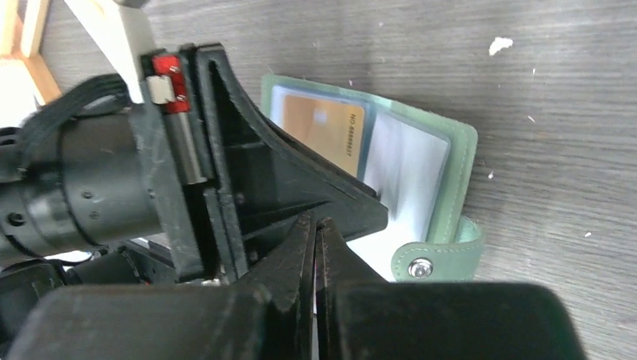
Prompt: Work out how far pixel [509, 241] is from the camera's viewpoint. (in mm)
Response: 190 mm.

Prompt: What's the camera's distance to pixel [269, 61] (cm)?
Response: 25.6 cm.

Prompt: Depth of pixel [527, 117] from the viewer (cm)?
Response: 17.3 cm.

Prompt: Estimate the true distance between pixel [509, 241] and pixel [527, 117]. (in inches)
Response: 2.5 in.

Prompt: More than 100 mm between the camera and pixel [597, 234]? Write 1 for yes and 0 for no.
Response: 1

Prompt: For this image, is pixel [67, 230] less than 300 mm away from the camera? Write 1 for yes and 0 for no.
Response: 1

